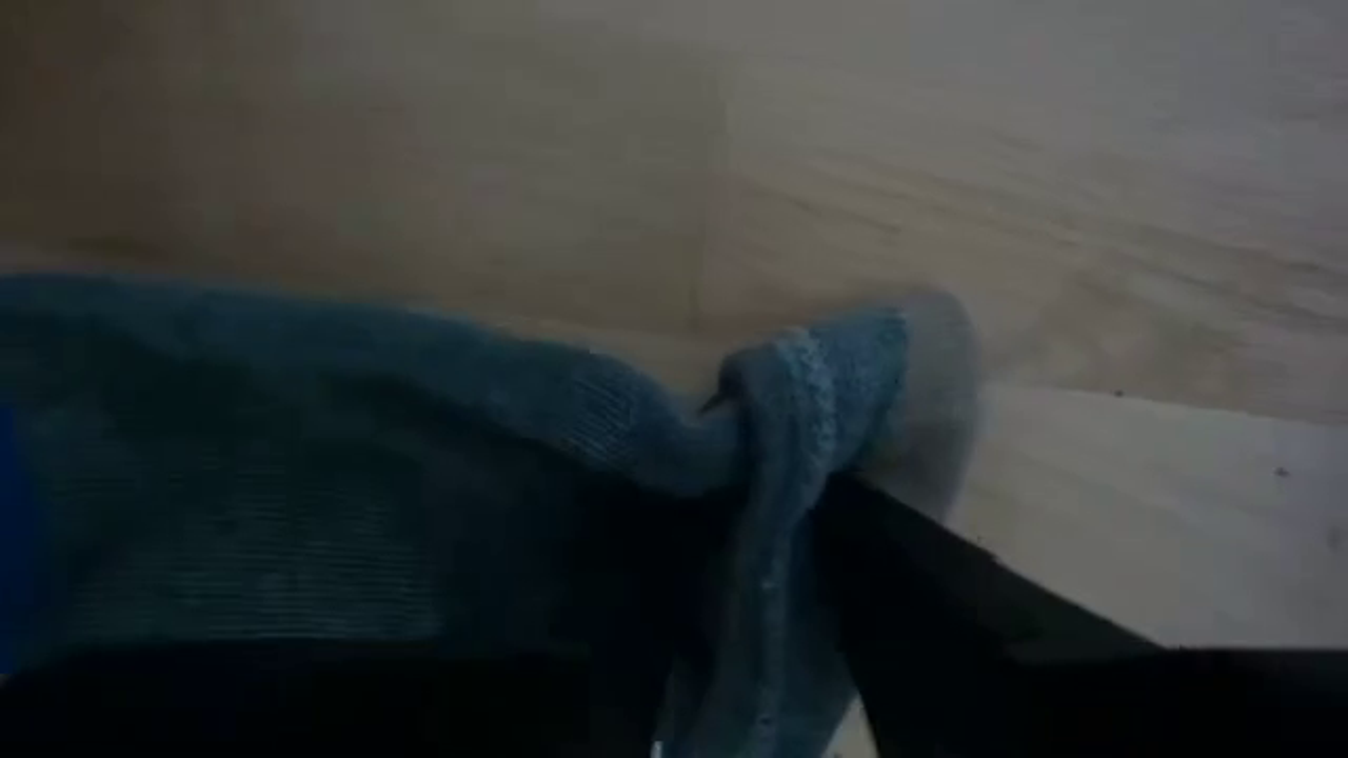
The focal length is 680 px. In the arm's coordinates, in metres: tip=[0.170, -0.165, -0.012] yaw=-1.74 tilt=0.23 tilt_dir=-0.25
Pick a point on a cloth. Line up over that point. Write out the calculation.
Cloth: pixel (811, 422)
Spot straight below the gripper: (748, 498)
Gap right in the image ≈ 0.004 m
Gap up in the image ≈ 0.017 m
Image right, in the arm's axes = (cos(yaw), sin(yaw)) = (cos(-1.74), sin(-1.74)) = (-0.168, -0.986)
Image up, in the arm's axes = (-sin(yaw), cos(yaw)) = (0.986, -0.168)
Move = gap right × image right + gap up × image up = 0.004 × (-0.168, -0.986) + 0.017 × (0.986, -0.168) = (0.016, -0.007) m
Target = tip + move = (0.170, -0.165) + (0.016, -0.007) = (0.186, -0.172) m
Length of the move = √(0.016² + (-0.007)²) = 0.017 m
Already lined up (within 0.02 m)? 0.017 < 0.02, so yes
